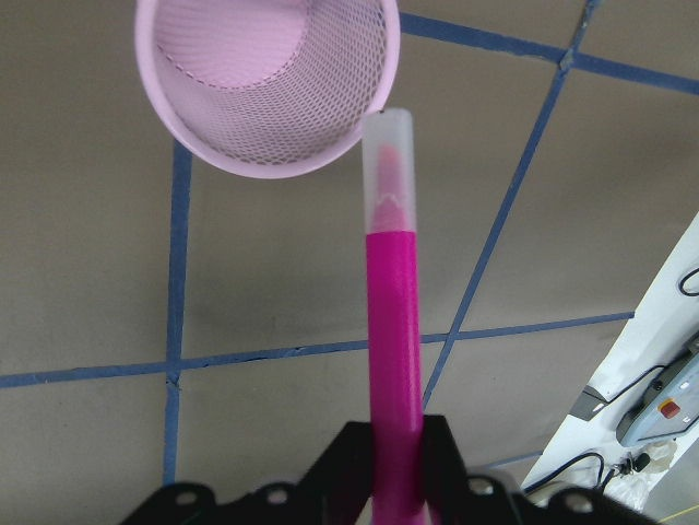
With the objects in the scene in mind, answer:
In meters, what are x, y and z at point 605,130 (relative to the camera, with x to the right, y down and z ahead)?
(0.192, -0.100, 0.385)

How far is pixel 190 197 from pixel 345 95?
0.423ft

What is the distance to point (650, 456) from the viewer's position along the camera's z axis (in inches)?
40.79

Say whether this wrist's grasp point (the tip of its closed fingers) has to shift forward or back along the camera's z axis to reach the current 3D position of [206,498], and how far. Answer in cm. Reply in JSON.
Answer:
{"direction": "back", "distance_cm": 5.2}

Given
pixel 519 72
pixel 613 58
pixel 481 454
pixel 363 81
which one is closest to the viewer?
pixel 363 81

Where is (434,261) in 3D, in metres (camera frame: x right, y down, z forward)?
(0.064, 0.000, 0.398)

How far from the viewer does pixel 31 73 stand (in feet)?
0.758

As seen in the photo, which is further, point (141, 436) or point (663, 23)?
point (141, 436)

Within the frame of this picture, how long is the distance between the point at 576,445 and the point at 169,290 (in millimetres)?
837

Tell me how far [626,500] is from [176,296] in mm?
1223

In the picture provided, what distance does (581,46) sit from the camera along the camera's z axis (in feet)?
1.094

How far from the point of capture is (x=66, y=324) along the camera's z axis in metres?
0.311

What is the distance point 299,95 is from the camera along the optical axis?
9.16 inches

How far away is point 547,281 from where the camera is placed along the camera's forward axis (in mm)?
467

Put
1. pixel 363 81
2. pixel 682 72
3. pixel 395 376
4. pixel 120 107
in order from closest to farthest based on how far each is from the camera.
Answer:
pixel 395 376
pixel 363 81
pixel 120 107
pixel 682 72

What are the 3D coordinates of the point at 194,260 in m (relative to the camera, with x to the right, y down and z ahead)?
(-0.098, -0.001, 0.319)

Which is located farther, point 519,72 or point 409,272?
point 519,72

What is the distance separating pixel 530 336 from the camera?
0.509 metres

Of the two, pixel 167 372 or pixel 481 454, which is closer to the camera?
pixel 167 372

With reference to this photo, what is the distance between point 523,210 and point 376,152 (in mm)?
279

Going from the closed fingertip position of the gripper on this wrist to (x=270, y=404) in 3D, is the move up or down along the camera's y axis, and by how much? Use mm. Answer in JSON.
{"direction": "down", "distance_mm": 60}

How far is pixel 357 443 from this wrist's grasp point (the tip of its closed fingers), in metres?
0.026

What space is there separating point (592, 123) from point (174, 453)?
41.6cm

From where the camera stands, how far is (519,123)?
0.350 m

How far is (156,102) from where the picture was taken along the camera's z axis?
165 millimetres

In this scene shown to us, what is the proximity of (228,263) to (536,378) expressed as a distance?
0.390m

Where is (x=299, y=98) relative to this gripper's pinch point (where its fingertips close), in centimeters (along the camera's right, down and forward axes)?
(-3.5, -13.2, 7.1)
